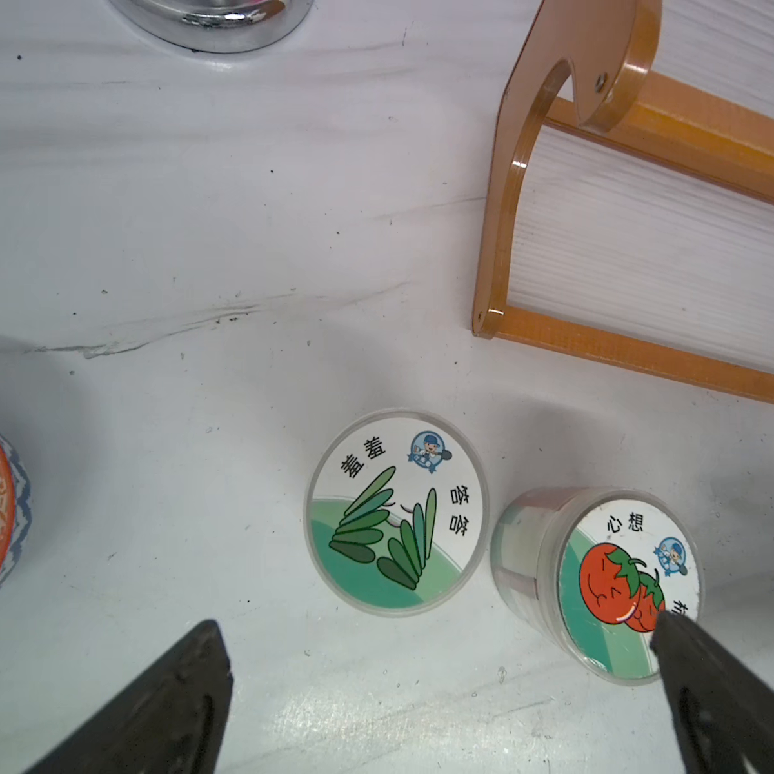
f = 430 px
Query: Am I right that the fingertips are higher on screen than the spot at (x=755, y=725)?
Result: Yep.
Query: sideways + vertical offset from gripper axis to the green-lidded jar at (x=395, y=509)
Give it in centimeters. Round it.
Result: 2 to the left / 4 down
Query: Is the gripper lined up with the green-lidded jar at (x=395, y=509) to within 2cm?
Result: Nope.
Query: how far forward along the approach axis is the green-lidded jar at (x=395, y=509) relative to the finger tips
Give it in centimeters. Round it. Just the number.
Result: 8
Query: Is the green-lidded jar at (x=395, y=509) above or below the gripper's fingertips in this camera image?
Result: Above.
